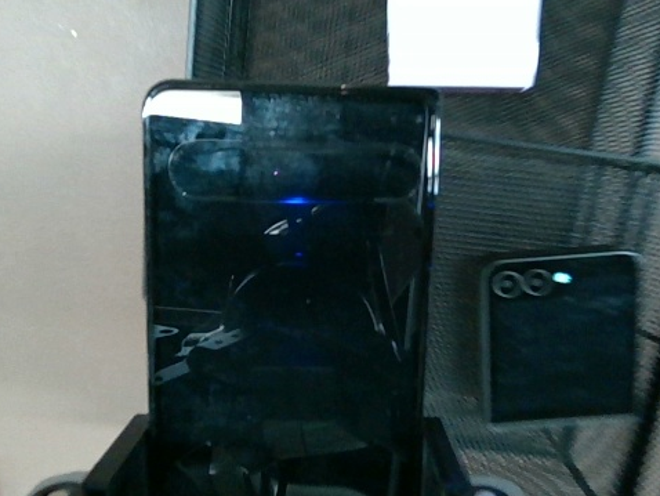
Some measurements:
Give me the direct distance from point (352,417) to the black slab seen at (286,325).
3.1 cm

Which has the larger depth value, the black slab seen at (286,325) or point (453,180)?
point (453,180)

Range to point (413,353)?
13.9 cm

